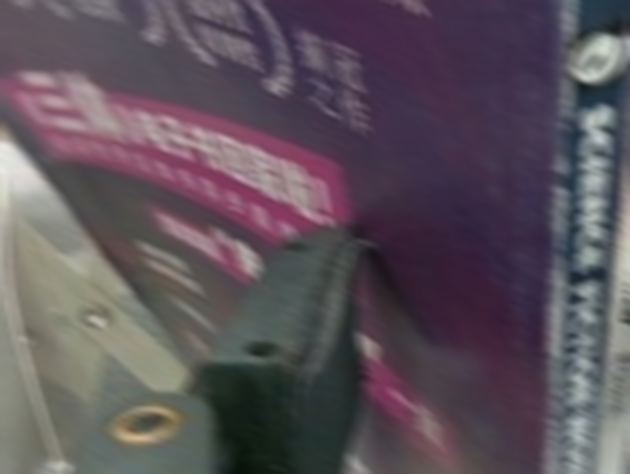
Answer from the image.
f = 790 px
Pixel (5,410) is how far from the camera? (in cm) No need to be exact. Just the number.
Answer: 25
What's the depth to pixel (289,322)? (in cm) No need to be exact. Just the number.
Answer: 8
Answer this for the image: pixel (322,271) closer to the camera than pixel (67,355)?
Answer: yes
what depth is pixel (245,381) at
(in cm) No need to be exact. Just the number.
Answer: 7
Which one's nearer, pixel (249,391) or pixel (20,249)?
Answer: pixel (249,391)
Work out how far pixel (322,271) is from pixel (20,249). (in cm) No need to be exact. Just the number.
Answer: 19
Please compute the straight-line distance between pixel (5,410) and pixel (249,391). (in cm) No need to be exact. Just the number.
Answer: 20
